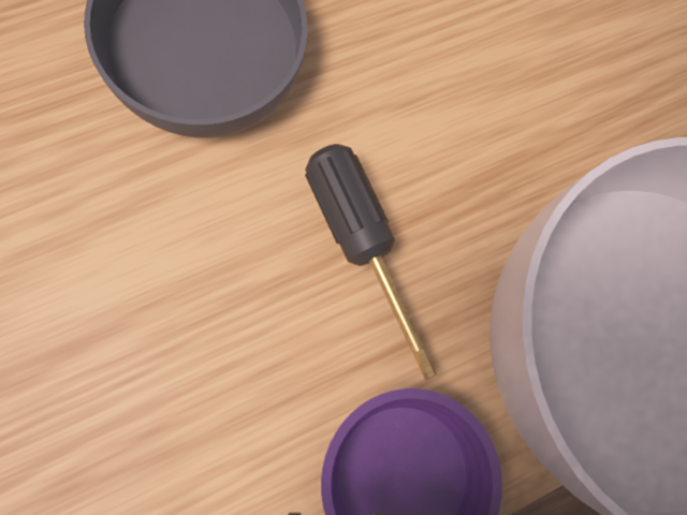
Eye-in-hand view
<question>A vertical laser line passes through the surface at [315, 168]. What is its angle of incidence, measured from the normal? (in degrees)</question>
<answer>Around 53 deg.</answer>
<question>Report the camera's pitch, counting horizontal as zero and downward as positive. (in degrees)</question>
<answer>Around 77 deg.</answer>
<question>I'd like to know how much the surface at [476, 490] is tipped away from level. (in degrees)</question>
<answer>Around 75 deg.</answer>
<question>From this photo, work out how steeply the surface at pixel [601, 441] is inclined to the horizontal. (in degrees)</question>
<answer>Around 0 deg.</answer>
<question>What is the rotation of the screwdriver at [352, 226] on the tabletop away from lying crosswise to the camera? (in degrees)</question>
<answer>Around 65 deg.</answer>
